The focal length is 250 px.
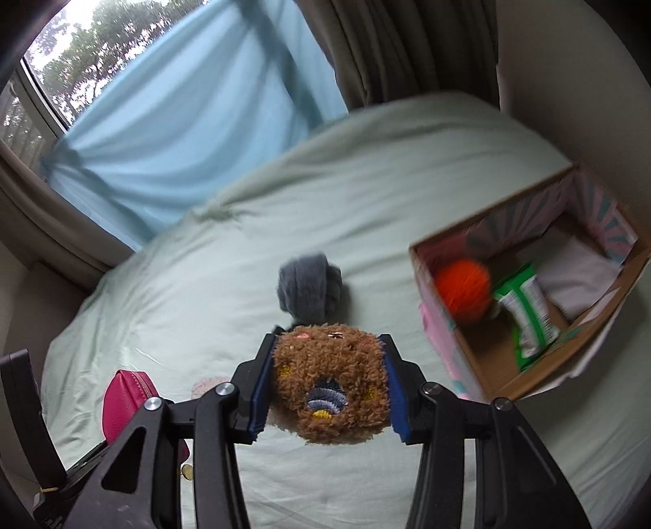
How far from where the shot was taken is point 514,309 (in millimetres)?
208

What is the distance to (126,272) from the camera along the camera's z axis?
0.743 metres

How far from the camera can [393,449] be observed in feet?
0.746

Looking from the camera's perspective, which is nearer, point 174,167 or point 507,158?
point 507,158

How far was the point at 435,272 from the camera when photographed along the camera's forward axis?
0.241 metres

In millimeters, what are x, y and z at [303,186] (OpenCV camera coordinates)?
(-51, -206, 531)

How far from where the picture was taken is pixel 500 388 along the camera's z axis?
0.205 metres

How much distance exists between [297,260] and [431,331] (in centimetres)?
19.0

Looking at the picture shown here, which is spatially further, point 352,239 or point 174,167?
point 174,167

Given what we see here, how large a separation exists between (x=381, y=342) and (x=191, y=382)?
416 millimetres

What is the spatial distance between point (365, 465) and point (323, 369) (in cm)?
22.7

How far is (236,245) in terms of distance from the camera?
20.47 inches

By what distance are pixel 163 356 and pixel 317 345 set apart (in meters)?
0.506

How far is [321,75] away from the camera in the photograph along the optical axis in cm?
65.1

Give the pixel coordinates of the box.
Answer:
(452, 350)

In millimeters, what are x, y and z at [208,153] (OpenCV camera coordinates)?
(-446, -473, 788)

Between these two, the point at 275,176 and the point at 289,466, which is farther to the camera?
the point at 275,176

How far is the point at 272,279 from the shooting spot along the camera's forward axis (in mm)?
427
